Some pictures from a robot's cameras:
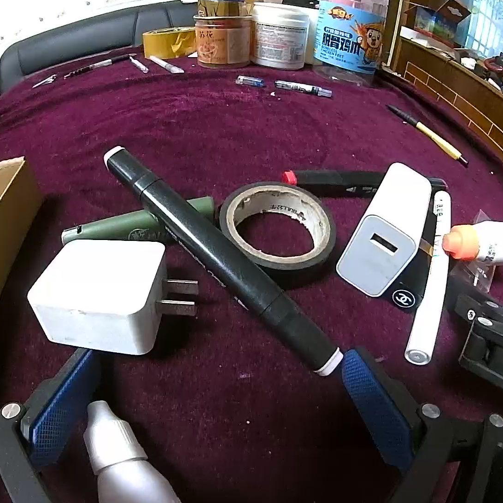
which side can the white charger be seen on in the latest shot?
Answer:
left
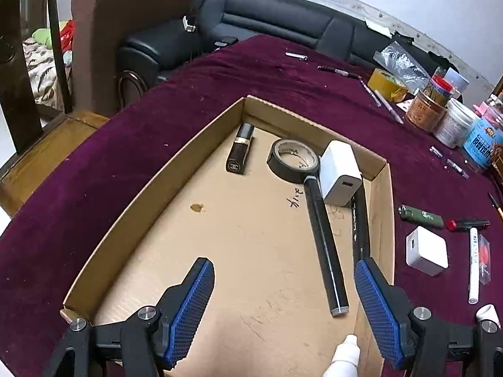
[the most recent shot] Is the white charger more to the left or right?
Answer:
right
